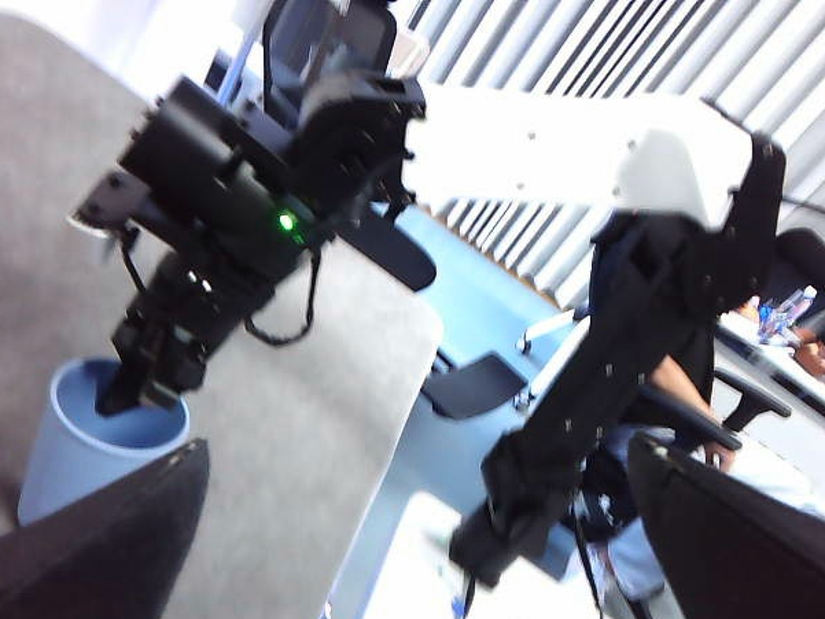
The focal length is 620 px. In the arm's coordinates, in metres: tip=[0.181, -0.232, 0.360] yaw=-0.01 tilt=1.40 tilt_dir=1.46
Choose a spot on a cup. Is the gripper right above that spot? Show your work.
Cup: at (84, 452)
Going straight down, the gripper lands: below the image
Offset right in the image: about -0.091 m
Offset up in the image: about 0.172 m
Image right, in the arm's axes = (cos(yaw), sin(yaw)) = (cos(-0.01), sin(-0.01)) = (1.000, -0.010)
Image up, in the arm's axes = (-sin(yaw), cos(yaw)) = (0.010, 1.000)
Move = offset right * image right + offset up * image up = -0.091 * (1.000, -0.010) + 0.172 * (0.010, 1.000) = (-0.089, 0.173) m
New position = tip + move = (0.181, -0.232) + (-0.089, 0.173) = (0.092, -0.059) m
Distance to move = sqrt((-0.089)^2 + 0.173^2) = 0.195 m
Lined up (within 0.02 m)? 0.195 >= 0.02, so no
